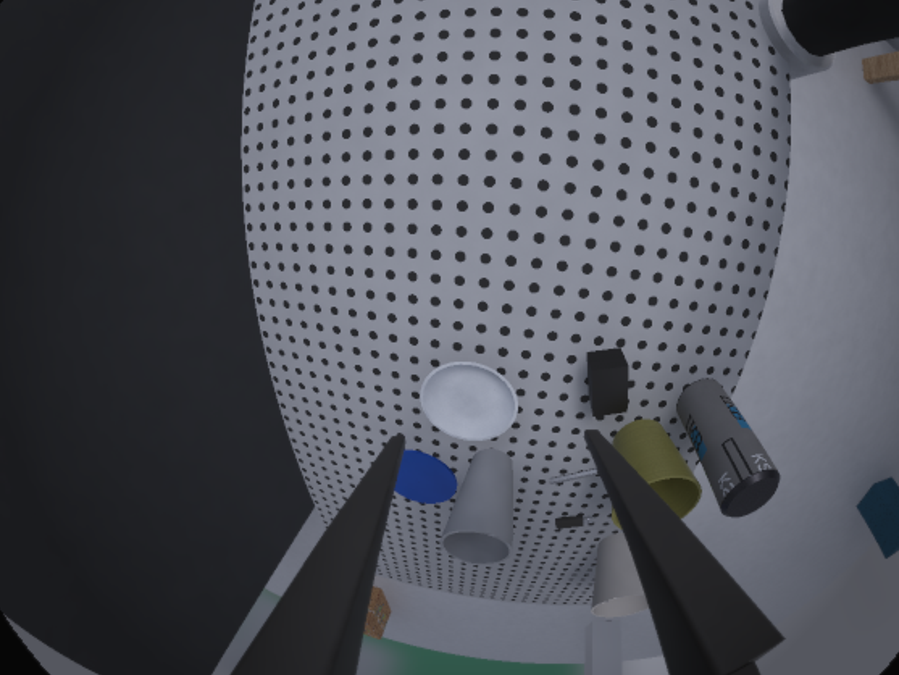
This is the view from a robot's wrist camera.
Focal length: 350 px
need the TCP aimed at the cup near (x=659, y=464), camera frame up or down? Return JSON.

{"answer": "down"}

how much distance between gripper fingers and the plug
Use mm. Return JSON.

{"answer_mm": 327}

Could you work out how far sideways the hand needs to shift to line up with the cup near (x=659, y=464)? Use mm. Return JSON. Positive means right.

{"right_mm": 145}

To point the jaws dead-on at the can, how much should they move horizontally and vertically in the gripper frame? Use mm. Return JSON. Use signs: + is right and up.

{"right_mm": 183, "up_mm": -59}

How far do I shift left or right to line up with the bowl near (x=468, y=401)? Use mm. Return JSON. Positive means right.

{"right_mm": -12}

